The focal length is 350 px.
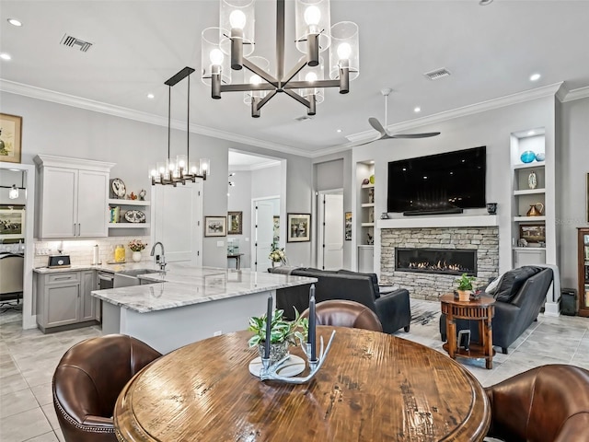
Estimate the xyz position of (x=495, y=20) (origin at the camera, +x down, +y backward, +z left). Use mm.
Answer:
(-2106, -3689, -2116)

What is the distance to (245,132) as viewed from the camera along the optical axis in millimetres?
7691

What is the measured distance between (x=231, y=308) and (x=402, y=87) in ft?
14.0

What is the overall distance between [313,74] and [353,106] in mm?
3800

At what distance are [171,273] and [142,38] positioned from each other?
269 centimetres

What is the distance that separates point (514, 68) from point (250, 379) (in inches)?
212

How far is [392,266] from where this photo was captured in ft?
24.2

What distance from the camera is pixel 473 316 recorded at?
3428mm

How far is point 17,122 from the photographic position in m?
5.11

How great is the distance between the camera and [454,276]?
644cm

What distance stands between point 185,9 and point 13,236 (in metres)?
4.20

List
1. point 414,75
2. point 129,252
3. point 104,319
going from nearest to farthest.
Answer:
point 104,319 → point 414,75 → point 129,252

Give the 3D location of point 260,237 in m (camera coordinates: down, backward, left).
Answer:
(0.51, -11.06, 1.06)

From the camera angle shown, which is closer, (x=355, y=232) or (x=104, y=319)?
(x=104, y=319)

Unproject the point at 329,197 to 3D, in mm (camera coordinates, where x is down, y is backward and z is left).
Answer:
(-661, -9875, -998)

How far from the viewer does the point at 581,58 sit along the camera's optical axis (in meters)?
4.55

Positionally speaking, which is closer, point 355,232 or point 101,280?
point 101,280

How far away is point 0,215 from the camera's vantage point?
201 inches

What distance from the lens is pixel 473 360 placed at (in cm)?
364

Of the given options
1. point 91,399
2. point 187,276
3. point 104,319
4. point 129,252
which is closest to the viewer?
point 91,399

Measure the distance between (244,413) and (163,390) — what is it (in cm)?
34

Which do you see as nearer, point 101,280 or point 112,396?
point 112,396

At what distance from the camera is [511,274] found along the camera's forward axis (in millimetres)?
3961
